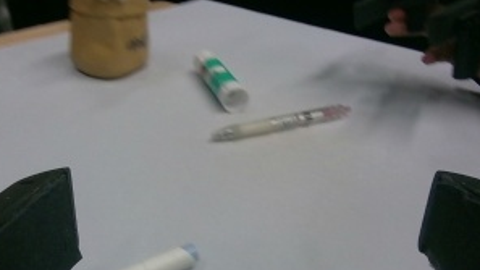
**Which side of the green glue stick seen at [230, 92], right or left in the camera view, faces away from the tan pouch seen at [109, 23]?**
Right

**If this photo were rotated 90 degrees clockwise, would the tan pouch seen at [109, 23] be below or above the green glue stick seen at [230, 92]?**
Above

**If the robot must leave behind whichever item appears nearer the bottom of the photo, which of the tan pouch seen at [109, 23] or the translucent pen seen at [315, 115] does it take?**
The tan pouch

